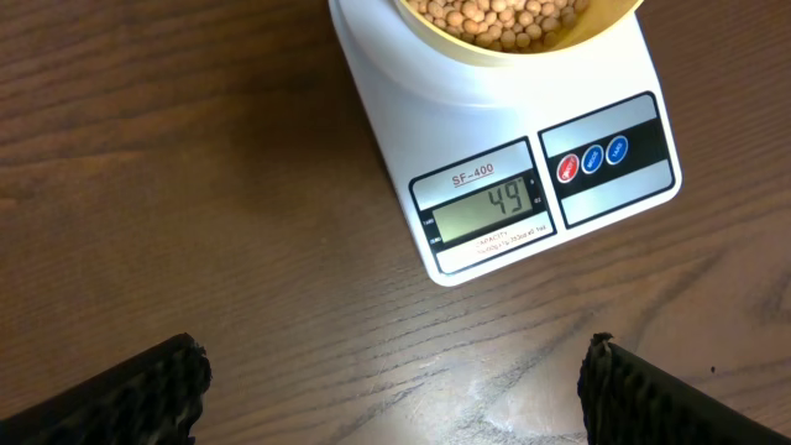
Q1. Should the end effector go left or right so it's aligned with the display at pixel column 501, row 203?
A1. right

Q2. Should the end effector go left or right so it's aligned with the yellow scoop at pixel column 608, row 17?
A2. right

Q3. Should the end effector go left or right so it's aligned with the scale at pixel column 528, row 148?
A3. right

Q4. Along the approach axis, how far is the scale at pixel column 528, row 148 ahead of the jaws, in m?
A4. roughly 0.135 m

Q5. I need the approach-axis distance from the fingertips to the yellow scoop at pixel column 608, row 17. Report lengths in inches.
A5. roughly 4.1 in

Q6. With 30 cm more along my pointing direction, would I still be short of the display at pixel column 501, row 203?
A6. no

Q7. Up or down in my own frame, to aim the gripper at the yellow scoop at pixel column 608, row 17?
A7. up

